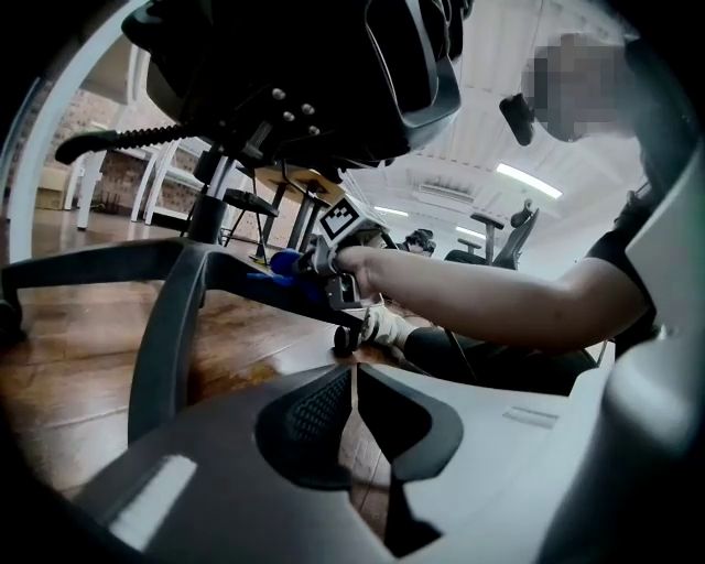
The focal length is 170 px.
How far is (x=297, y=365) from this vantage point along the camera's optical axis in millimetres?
283

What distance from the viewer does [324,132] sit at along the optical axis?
16.0cm

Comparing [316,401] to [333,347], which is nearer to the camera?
[316,401]

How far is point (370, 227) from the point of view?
0.741ft

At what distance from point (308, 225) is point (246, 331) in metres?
1.499

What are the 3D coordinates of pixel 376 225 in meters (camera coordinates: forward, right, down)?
(0.226, 0.034, -0.080)

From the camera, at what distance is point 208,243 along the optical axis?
20.8 cm

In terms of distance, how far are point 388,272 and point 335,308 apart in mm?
91

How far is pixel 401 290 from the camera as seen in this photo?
208 mm

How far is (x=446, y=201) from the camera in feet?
13.813

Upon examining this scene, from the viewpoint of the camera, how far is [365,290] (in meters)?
0.232

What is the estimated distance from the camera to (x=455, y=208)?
14.336 ft

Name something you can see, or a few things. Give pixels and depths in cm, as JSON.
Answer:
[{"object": "cloth", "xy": [281, 264], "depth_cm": 30.5}, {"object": "caster", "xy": [344, 339], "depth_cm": 36.1}]

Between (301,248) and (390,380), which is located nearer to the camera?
(390,380)

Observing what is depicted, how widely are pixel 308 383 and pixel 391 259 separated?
17.6 cm

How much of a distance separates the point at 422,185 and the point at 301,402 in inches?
204.72

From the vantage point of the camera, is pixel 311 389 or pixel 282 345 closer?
pixel 311 389

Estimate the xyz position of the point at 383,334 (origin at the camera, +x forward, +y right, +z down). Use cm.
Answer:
(42.9, 8.6, 14.2)
